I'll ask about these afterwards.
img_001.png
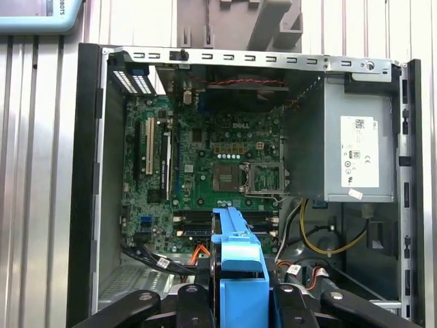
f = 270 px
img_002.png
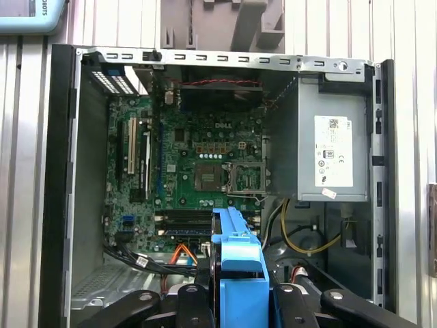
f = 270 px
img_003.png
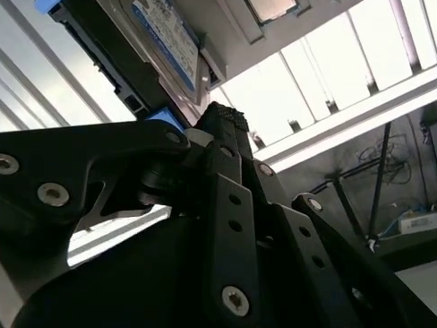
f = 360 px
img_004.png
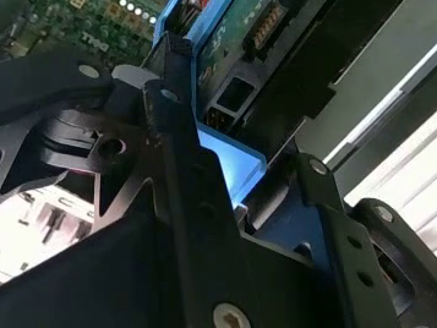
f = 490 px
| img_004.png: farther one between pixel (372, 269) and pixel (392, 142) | pixel (392, 142) |
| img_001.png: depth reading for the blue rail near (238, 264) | 4.6 inches |
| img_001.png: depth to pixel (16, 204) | 16.7 inches |
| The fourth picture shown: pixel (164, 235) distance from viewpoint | 3.1 inches |
